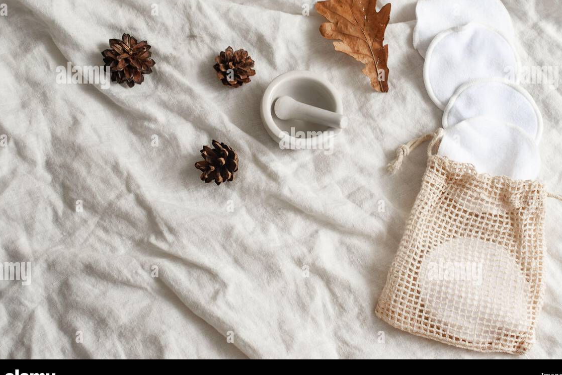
How wide should I open the fingers to get around the pine cone @ (x=129, y=60)?
A. 0.042 metres B. 0.026 metres
A
The white ceramic pestle @ (x=307, y=113) — real length?
A. 0.058 metres B. 0.029 metres
A
